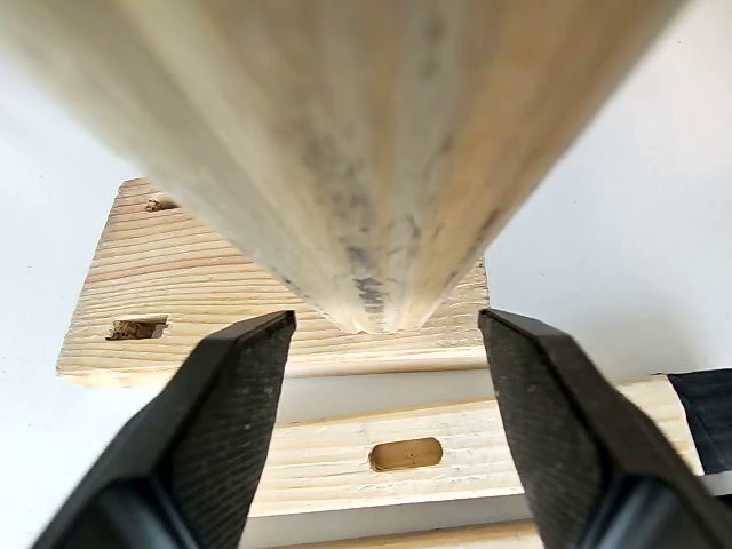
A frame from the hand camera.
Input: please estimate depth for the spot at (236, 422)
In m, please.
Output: The z-distance from the camera to the spot at (236, 422) is 0.069 metres.
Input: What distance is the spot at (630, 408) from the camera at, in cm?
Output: From the lens, the spot at (630, 408) is about 5.7 centimetres away.
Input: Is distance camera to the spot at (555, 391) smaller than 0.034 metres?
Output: nope
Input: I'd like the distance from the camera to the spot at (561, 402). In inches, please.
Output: The distance between the lens and the spot at (561, 402) is 2.4 inches.
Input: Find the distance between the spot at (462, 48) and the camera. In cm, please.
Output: The estimated depth of the spot at (462, 48) from the camera is 3.8 centimetres.
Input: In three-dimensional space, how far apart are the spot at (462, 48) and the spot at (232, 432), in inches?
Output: The distance from the spot at (462, 48) to the spot at (232, 432) is 2.8 inches.
